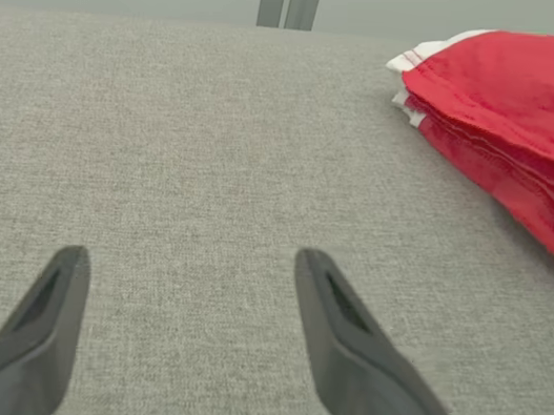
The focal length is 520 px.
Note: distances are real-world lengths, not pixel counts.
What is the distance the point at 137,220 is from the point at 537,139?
0.175 metres

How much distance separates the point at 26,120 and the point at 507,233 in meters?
0.232

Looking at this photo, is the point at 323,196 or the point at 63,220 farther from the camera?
the point at 323,196

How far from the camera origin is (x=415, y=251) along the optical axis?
0.747ft

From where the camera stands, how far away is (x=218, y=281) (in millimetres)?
192

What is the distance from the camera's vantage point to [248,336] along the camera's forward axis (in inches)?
7.01

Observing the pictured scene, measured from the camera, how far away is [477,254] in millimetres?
234

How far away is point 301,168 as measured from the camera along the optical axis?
0.836 ft

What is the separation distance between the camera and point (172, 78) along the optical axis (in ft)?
1.000

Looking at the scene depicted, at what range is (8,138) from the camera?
228mm

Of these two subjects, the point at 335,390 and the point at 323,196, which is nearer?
the point at 335,390

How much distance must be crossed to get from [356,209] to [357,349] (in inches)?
6.24

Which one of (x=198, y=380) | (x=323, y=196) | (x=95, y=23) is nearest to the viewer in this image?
(x=198, y=380)

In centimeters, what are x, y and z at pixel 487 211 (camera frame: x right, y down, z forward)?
(9.5, 0.2, 25.8)

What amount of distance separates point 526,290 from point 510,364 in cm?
4.0

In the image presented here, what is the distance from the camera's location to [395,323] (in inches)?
7.78

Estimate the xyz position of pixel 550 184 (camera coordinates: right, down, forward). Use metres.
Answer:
(0.109, -0.009, 0.231)

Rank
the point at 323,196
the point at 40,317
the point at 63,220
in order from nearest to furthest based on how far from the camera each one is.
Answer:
the point at 40,317, the point at 63,220, the point at 323,196

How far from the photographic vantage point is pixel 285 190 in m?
0.240

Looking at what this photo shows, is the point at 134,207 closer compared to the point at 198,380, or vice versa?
the point at 198,380

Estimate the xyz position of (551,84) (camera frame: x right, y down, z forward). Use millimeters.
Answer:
(123, -56, 261)

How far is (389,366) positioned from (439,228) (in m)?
0.169

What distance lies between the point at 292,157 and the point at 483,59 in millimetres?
114
